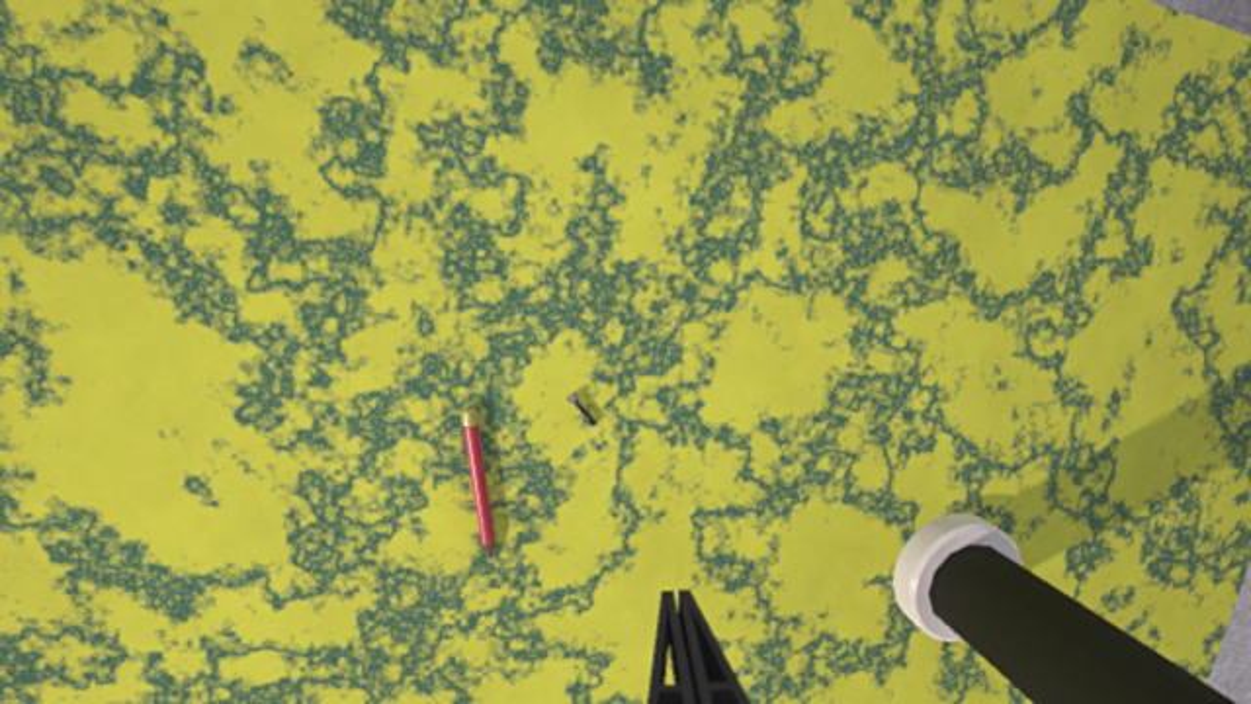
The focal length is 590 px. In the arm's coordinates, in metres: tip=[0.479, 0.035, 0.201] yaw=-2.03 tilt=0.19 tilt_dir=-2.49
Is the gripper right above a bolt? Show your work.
Bolt: pixel (579, 405)
Spot straight below the gripper: (567, 367)
Gap right in the picture ≈ 0.006 m
Gap up in the picture ≈ -0.021 m
Picture right, in the arm's axes = (cos(yaw), sin(yaw)) = (cos(-2.03), sin(-2.03)) = (-0.443, -0.896)
Picture up, in the arm's axes = (-sin(yaw), cos(yaw)) = (0.896, -0.443)
Move = gap right * picture right + gap up * picture up = 0.006 * (-0.443, -0.896) + (-0.021) * (0.896, -0.443) = (-0.021, 0.004) m
Target = tip + move = (0.479, 0.035) + (-0.021, 0.004) = (0.458, 0.039) m
Length of the move = sqrt((-0.021)^2 + 0.004^2) = 0.021 m
Lined up (within 0.02 m)? 0.021 >= 0.02, so no
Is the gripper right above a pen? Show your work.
Pen: pixel (479, 480)
Spot straight below the gripper: (567, 367)
Gap right in the picture ≈ -0.054 m
Gap up in the picture ≈ -0.061 m
Picture right, in the arm's axes = (cos(yaw), sin(yaw)) = (cos(-2.03), sin(-2.03)) = (-0.443, -0.896)
Picture up, in the arm's axes = (-sin(yaw), cos(yaw)) = (0.896, -0.443)
Move = gap right * picture right + gap up * picture up = -0.054 * (-0.443, -0.896) + (-0.061) * (0.896, -0.443) = (-0.031, 0.075) m
Target = tip + move = (0.479, 0.035) + (-0.031, 0.075) = (0.448, 0.110) m
Length of the move = sqrt((-0.031)^2 + 0.075^2) = 0.081 m
Lined up (within 0.02 m)? 0.081 >= 0.02, so no
